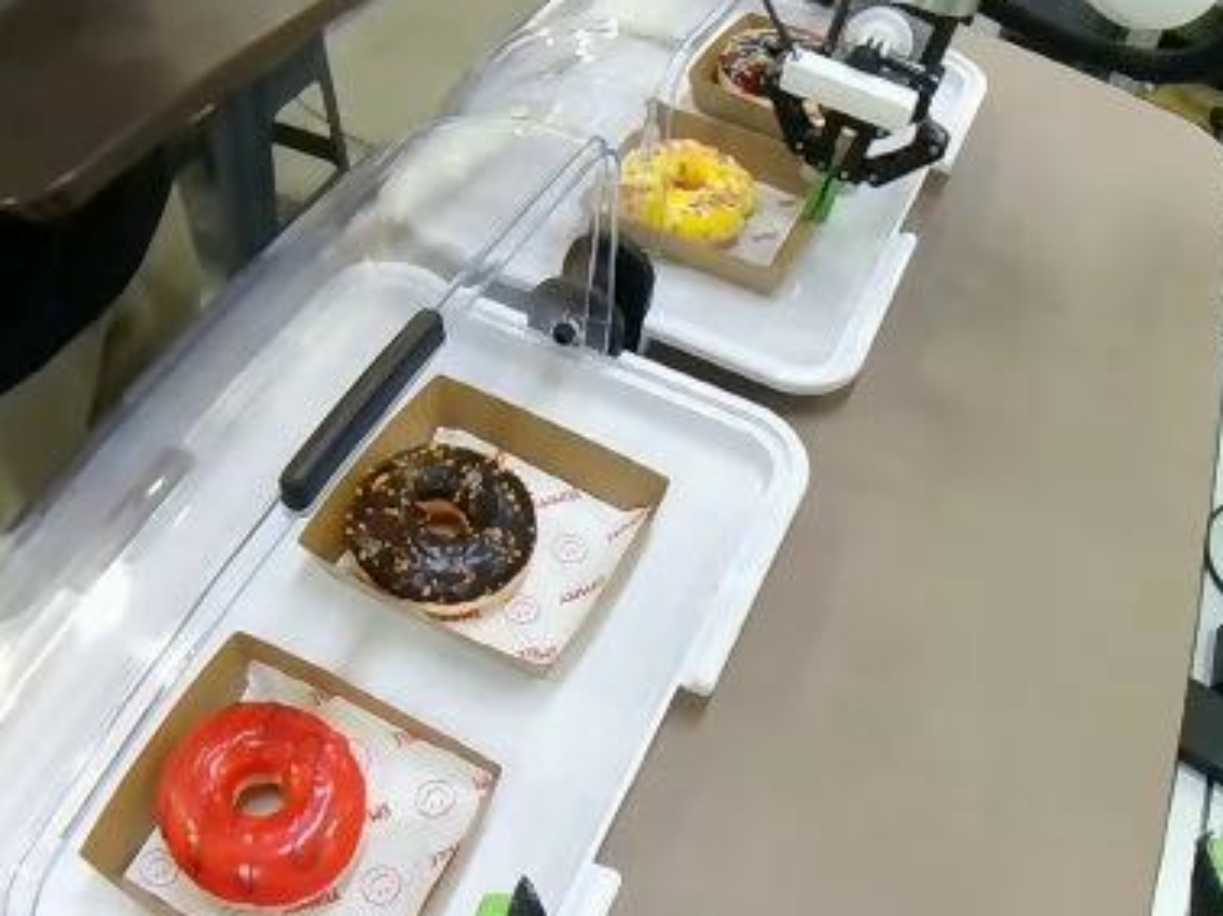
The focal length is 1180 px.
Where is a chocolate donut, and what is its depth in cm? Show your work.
Pixel: (441, 529)
Opposite edges: (362, 486), (525, 567)
Span in the image = √((525 − 362)² + (567 − 486)²) = 182 px
Real span ≈ 9.1 cm
Distance from the camera = focal length × real span ÷ span in the image = 1180 × 9.1 ÷ 182 = 59.0 cm
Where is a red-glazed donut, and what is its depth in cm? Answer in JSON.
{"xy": [257, 859], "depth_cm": 43.6}
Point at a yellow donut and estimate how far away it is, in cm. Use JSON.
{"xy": [687, 189], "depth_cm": 75.2}
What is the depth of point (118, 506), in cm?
36.5
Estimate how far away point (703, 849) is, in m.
0.524
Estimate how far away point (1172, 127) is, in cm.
100.8
